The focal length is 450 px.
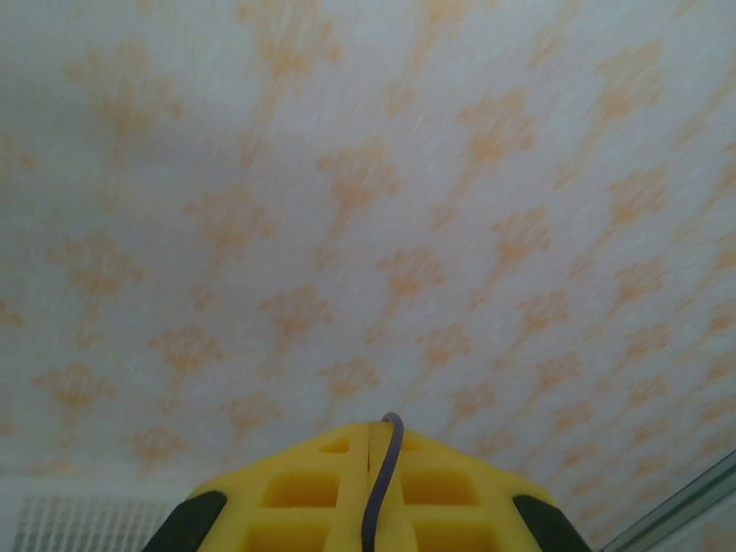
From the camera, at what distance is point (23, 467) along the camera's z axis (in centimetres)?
40.0

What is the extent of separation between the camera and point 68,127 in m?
0.250

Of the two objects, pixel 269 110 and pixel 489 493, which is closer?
pixel 489 493

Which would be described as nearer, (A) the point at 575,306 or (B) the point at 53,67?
(B) the point at 53,67

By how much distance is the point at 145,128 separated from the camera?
0.258 m

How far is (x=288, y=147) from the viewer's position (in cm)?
28.0

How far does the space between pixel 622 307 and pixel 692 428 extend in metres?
0.306

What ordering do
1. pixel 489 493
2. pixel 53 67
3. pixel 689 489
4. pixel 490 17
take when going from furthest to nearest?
pixel 689 489 > pixel 490 17 > pixel 53 67 > pixel 489 493

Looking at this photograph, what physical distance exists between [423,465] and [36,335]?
1.157ft

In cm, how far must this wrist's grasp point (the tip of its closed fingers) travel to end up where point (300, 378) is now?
31.8

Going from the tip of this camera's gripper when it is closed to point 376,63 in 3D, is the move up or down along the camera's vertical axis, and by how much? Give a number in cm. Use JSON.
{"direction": "up", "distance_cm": 15.8}

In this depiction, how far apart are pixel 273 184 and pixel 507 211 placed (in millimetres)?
173

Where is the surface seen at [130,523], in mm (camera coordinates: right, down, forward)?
(-228, 243, 441)

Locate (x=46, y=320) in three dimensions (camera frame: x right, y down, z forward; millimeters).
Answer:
(-225, 31, 319)

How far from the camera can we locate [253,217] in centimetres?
30.3

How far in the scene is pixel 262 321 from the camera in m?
0.356

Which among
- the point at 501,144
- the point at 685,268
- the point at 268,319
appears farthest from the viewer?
the point at 685,268

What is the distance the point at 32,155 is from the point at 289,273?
16.9cm

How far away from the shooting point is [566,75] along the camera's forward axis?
285 millimetres

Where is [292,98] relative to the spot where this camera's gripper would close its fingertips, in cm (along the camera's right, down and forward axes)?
(-4.2, -13.9, 17.0)

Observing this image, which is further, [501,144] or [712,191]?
[712,191]

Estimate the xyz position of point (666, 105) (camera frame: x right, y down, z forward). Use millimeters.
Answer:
(211, -119, 310)

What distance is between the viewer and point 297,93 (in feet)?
0.861

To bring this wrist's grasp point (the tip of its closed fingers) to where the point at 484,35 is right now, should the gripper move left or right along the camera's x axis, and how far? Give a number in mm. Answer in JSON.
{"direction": "right", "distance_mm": 70}

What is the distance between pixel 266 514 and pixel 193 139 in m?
0.251

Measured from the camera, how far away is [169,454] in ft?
1.406

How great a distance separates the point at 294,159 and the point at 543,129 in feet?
0.551
